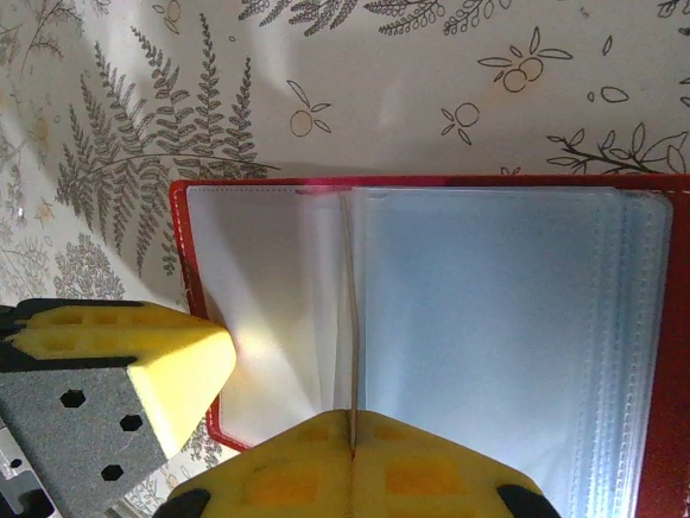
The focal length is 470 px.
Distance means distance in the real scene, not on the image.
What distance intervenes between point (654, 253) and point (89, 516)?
16.5 cm

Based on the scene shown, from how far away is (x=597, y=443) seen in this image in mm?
98

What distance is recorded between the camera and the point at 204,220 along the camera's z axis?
16.6 cm

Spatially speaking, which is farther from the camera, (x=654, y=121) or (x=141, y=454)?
(x=141, y=454)

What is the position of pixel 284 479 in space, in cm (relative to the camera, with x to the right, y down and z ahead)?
(-0.9, 3.4, 7.2)

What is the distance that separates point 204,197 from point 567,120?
118 millimetres

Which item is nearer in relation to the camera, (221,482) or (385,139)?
(221,482)

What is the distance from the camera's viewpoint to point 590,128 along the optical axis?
0.095 meters

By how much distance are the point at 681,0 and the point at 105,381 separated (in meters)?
0.158

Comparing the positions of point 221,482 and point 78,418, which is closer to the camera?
point 221,482

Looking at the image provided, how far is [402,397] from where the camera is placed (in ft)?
0.418

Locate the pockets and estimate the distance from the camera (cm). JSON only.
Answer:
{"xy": [498, 333], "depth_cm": 10.7}

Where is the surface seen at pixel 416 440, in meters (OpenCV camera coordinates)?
(0.012, 0.030, 0.077)

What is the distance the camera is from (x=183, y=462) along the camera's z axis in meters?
0.211

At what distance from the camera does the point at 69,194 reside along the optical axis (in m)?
0.235

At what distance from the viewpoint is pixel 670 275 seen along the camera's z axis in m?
0.086

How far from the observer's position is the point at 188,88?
16.8 cm

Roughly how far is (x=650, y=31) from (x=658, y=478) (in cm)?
8.8
